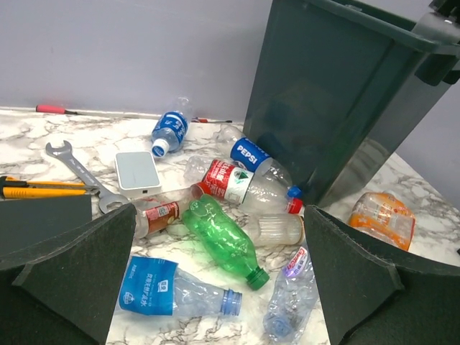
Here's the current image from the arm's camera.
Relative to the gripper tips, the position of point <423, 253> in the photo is lower.
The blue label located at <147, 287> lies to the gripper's left.
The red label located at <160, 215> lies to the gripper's left.
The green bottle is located 10.5 inches from the end effector's fingertips.
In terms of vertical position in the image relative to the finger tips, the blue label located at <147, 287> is further down.
